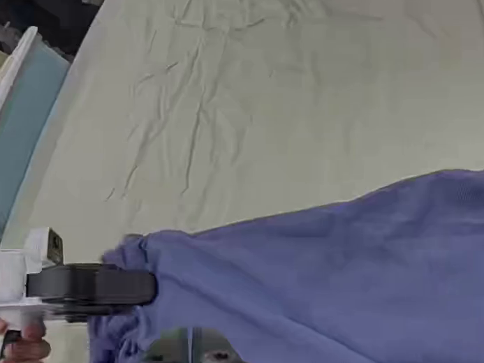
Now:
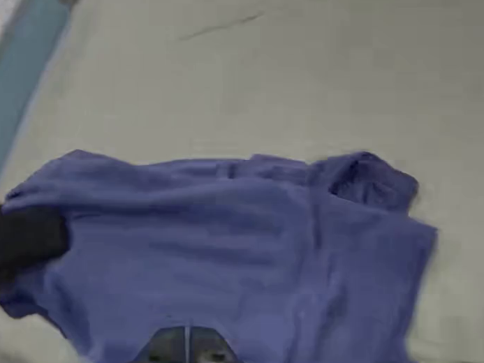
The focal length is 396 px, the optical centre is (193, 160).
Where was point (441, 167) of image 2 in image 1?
[253, 172]
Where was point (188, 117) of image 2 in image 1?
[123, 150]
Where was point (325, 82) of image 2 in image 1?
[200, 114]
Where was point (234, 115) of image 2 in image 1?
[147, 146]
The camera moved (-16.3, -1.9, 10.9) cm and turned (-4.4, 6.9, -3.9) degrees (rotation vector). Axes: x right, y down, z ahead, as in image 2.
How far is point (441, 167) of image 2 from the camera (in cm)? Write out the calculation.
Same point in image 1: (253, 172)
Lens distortion: too large to triangulate
Depth ≈ 24.5 cm
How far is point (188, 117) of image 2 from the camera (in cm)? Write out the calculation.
Same point in image 1: (123, 150)
Lens distortion: small
With the camera's turn undone = (123, 150) rotated by (4.4, -6.9, 3.9) degrees = (74, 112)
Disparity in x = 74 - 188 = -114 px
Pixels from centre = 74 - 193 = -119 px
Depth = (focal length × move right - pixels from centre × move ahead) / disparity = (396 × (-16.3) - (-119) × 10.9) / (-114) = (-6454.8 - (-1297.1)) / (-114) = -5157.7 / (-114) = 45.2 cm
